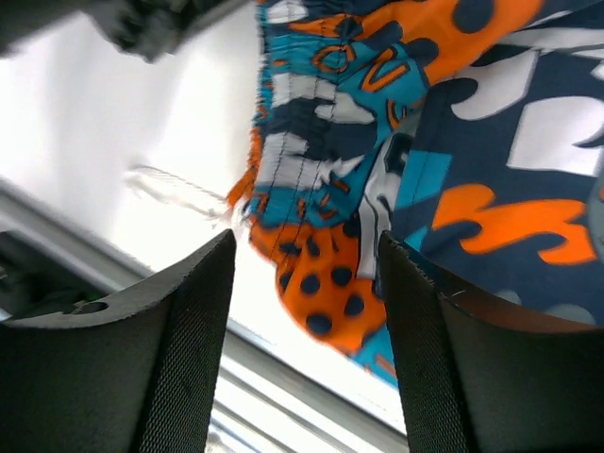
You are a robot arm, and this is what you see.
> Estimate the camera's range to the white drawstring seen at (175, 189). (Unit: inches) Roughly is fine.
Approx. 10 in
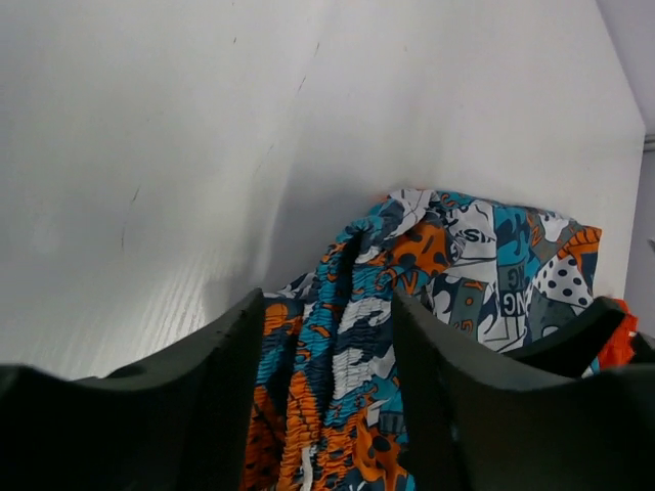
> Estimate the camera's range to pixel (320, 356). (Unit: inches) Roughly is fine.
Approx. 8 in
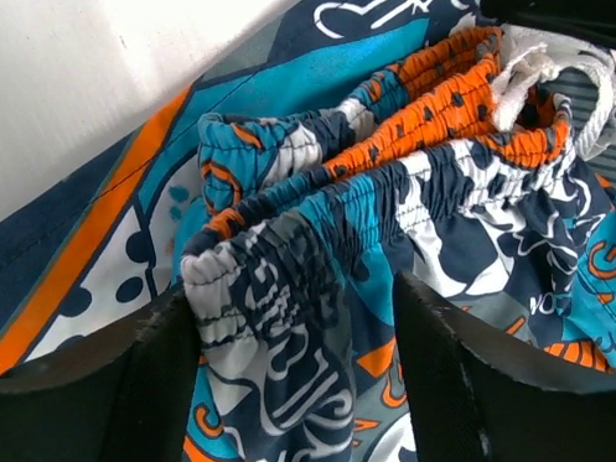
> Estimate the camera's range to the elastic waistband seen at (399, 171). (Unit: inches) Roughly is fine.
Approx. 6 in
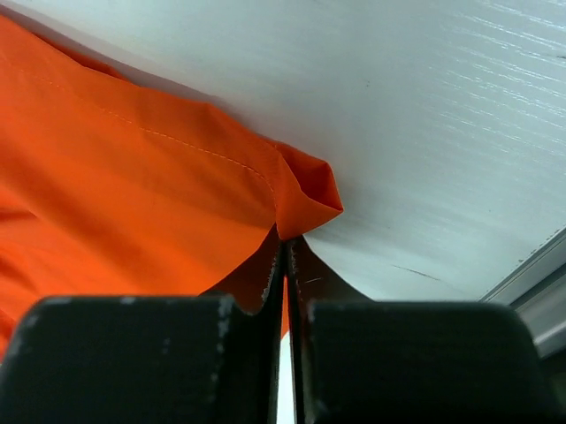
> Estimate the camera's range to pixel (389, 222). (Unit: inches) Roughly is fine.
Approx. 6 in
